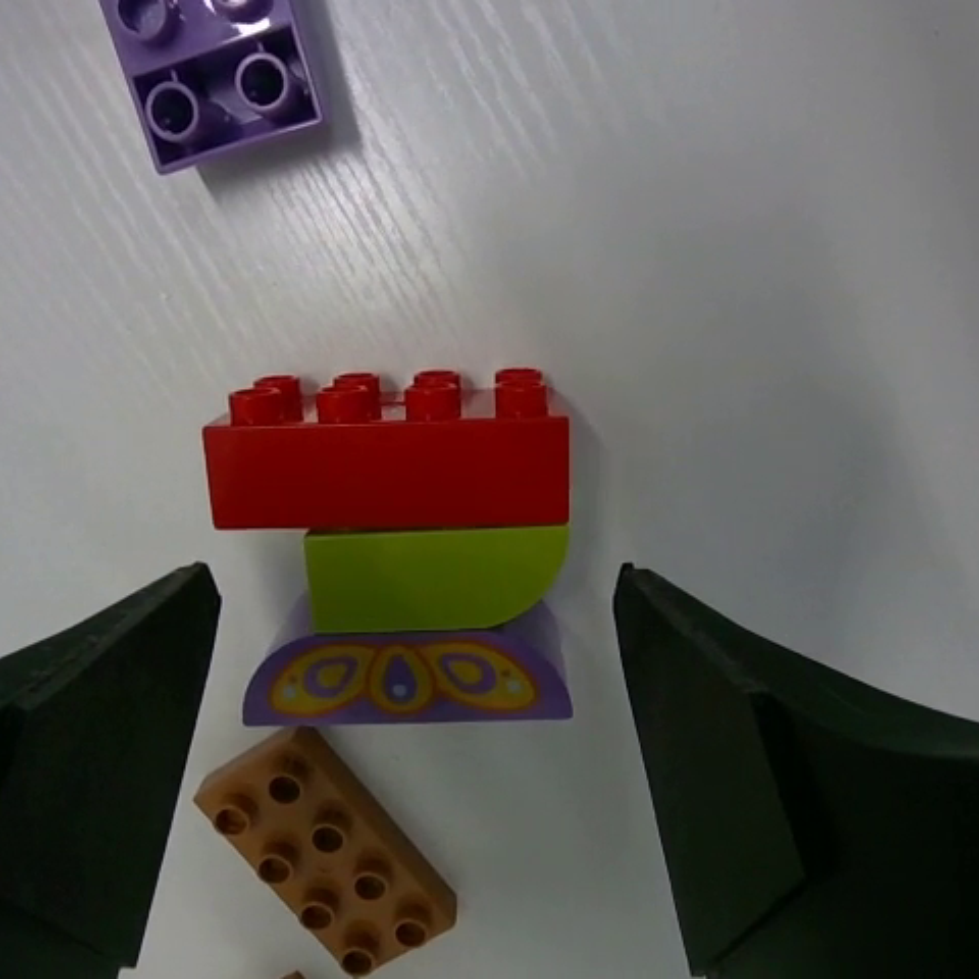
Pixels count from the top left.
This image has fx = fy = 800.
Operator: If the lime brick at (433,576) rolls and bumps the lavender brick at (215,72), does the lavender brick at (215,72) get pushed right or left as the camera sees it?
Robot: left
Operator: In a horizontally mirrored copy of this shot, the red brick at (388,459) sits on which side of the lavender brick at (215,72), left or right?
Robot: left
Operator: After rotating the image 180 degrees, would the lavender brick at (215,72) be shown higher than the red brick at (388,459)?
Robot: no
